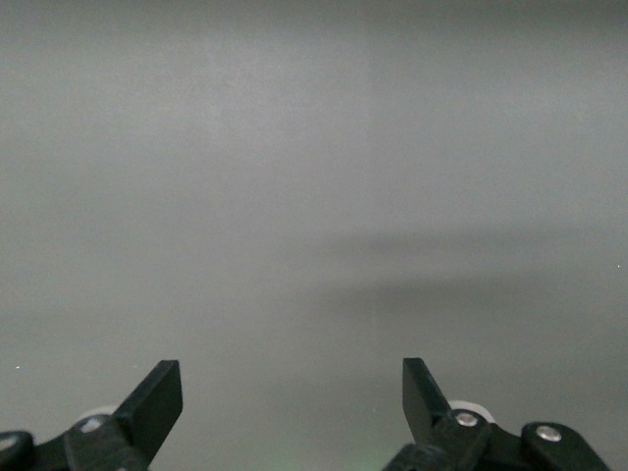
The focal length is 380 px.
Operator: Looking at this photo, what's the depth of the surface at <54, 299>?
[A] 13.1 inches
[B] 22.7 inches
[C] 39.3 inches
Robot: [B] 22.7 inches
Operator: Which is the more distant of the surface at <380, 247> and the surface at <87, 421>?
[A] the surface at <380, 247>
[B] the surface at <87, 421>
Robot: [A] the surface at <380, 247>
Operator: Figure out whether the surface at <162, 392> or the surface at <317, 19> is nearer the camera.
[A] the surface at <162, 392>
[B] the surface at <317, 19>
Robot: [A] the surface at <162, 392>
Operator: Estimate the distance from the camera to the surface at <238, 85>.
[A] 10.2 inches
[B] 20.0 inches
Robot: [B] 20.0 inches
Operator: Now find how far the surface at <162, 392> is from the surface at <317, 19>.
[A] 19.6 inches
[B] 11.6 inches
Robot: [A] 19.6 inches
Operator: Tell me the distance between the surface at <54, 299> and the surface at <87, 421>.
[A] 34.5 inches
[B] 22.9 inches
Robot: [B] 22.9 inches
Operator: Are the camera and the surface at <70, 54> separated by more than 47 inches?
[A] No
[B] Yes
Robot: [A] No
